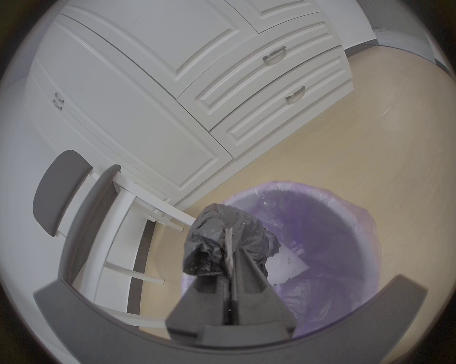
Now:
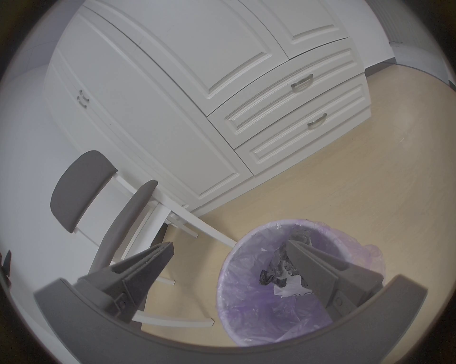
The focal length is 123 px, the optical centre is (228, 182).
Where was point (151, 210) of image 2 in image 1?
[116, 198]
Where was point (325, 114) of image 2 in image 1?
[304, 86]
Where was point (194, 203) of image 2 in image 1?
[176, 195]
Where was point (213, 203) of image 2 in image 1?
[196, 194]
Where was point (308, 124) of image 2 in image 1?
[286, 98]
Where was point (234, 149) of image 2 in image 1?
[209, 131]
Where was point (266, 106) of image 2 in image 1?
[238, 81]
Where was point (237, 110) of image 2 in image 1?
[207, 88]
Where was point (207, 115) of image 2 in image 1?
[177, 97]
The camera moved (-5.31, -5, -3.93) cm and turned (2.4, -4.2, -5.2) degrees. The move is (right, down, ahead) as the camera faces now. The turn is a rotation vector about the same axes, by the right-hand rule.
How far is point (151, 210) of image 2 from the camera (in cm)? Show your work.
Match in image 1: (116, 198)
Lens distortion: too large to triangulate
Depth ≈ 27.9 cm
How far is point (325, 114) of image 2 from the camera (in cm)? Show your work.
Match in image 1: (304, 86)
Lens distortion: too large to triangulate
Depth ≈ 41.2 cm
